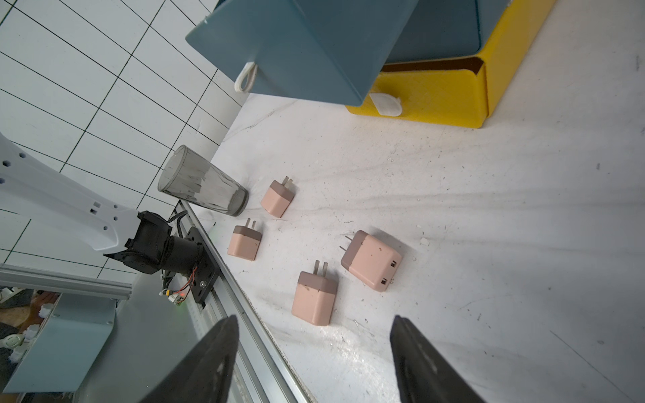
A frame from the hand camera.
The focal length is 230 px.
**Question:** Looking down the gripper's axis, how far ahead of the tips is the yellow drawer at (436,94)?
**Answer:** Approx. 0.172 metres

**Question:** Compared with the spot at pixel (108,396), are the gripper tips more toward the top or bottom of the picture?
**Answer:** Top

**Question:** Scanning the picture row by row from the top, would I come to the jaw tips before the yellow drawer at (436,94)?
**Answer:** No

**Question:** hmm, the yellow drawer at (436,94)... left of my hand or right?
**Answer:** Right

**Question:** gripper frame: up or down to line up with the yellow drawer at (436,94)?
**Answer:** Up

